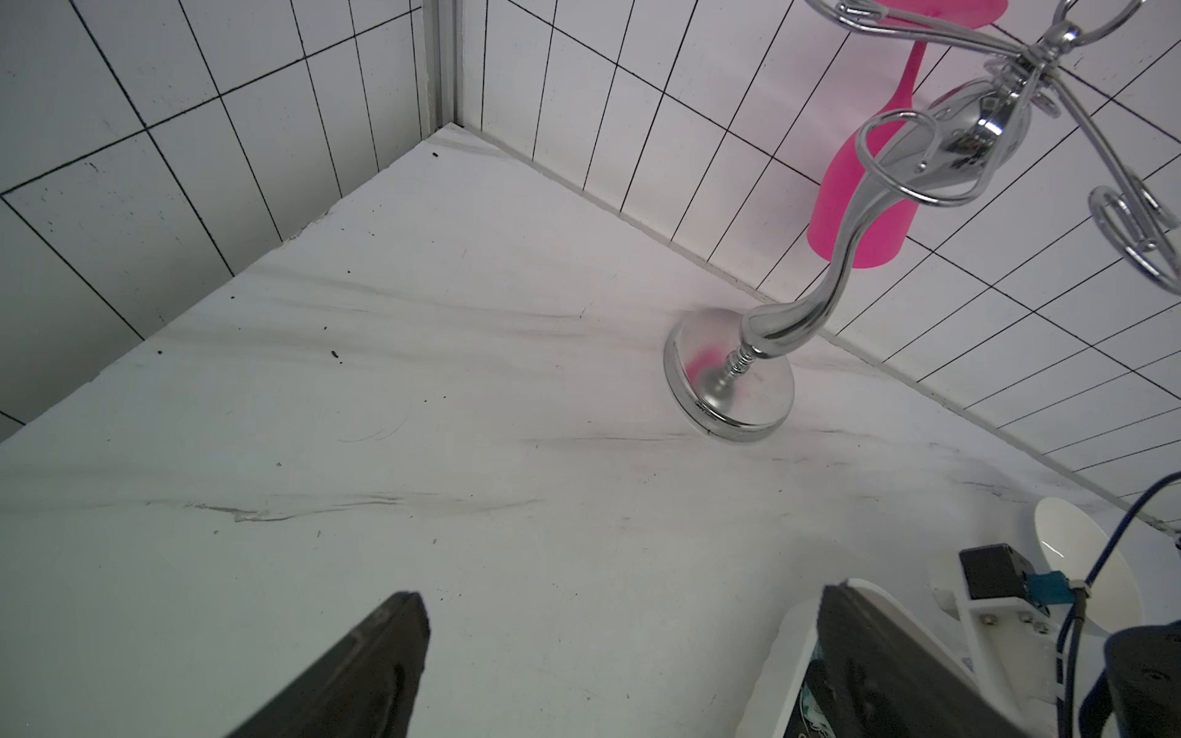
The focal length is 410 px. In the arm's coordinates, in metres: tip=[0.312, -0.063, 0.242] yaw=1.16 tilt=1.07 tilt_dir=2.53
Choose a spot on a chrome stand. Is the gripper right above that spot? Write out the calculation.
Chrome stand: at (729, 390)
Where the gripper would land: (494, 635)
Offset right in the image ≈ 0.199 m
Offset up in the image ≈ 0.199 m
Image right, in the arm's axes = (cos(yaw), sin(yaw)) = (cos(1.16), sin(1.16)) = (0.399, 0.917)
Image up, in the arm's axes = (-sin(yaw), cos(yaw)) = (-0.917, 0.399)
Move = offset right × image right + offset up × image up = 0.199 × (0.399, 0.917) + 0.199 × (-0.917, 0.399) = (-0.103, 0.262) m
Target = tip + move = (0.312, -0.063) + (-0.103, 0.262) = (0.209, 0.199) m
Length of the move = √((-0.103)² + 0.262²) = 0.282 m
Lined up (within 0.02 m)? 0.282 ≥ 0.02, so no
